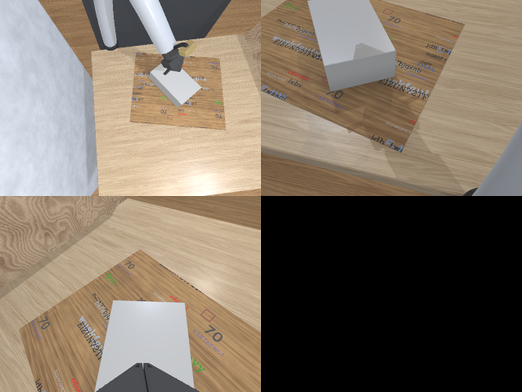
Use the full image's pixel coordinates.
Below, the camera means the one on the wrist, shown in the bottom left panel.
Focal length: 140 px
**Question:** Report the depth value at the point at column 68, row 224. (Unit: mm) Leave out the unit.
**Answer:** 519

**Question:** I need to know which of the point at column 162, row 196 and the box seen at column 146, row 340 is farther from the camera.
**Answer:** point at column 162, row 196

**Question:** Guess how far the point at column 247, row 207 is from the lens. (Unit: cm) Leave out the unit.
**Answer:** 167.5

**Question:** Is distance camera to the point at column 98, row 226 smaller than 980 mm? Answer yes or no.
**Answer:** Yes.

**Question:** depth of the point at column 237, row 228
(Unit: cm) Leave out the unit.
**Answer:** 42.6

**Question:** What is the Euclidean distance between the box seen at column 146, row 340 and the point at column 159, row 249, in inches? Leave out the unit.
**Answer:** 11.8

